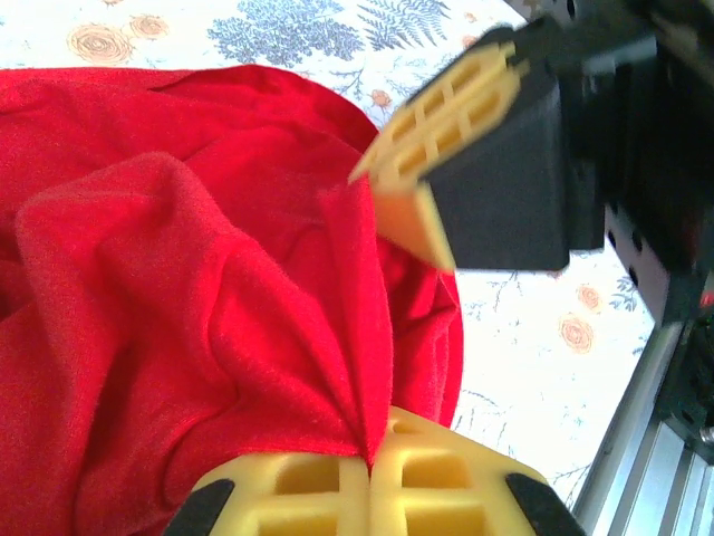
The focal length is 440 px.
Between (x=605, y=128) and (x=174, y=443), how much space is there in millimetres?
120

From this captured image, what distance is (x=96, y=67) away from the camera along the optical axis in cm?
28.1

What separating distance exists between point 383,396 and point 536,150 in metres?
0.068

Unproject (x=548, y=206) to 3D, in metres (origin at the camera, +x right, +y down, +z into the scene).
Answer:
(0.049, -0.016, 0.114)

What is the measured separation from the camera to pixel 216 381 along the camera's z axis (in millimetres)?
87

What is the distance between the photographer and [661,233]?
0.107m

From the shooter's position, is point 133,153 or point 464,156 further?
point 133,153

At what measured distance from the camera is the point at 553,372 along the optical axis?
0.980 ft

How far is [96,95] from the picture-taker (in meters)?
0.253

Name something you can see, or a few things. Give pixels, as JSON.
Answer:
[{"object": "red t-shirt", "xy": [167, 290]}]

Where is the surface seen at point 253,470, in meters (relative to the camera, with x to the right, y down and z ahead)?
(-0.016, 0.031, 0.067)

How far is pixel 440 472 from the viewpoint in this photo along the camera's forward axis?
7.2 centimetres

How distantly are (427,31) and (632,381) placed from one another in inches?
15.06

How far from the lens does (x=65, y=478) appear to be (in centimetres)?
9.7

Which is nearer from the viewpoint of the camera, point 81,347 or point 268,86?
point 81,347

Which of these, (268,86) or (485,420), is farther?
(268,86)

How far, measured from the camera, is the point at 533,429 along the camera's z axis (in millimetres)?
272

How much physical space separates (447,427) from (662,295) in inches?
6.02
